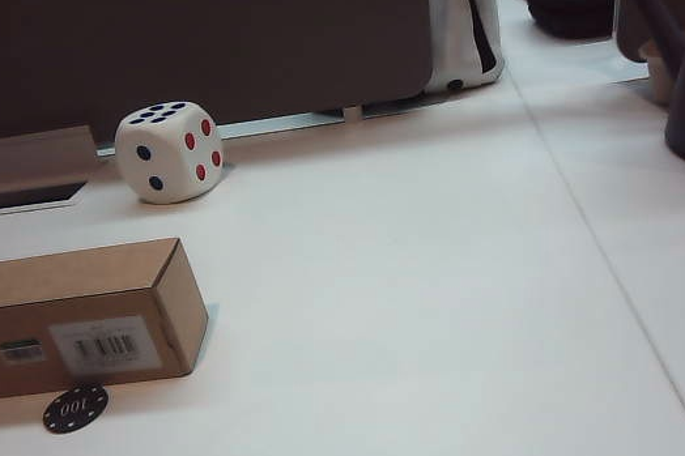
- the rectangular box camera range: 14.1 in
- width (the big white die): 4.3 in
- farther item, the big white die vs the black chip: the big white die
